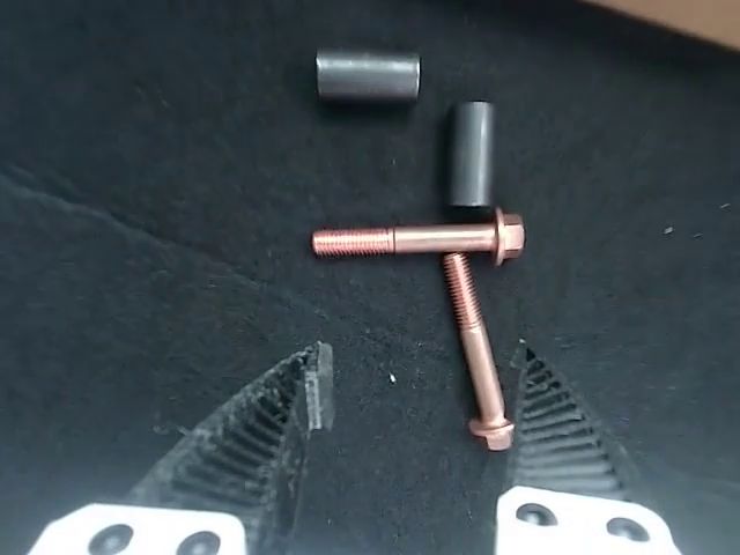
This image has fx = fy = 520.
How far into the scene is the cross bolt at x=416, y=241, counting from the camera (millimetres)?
198 mm or so.
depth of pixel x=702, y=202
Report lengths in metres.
It's 0.198 m away.
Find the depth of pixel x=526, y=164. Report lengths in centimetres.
20.1 cm or so.
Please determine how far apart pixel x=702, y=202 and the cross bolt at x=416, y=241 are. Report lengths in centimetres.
Approximately 10.8 cm.
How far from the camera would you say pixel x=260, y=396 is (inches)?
About 4.2 in.
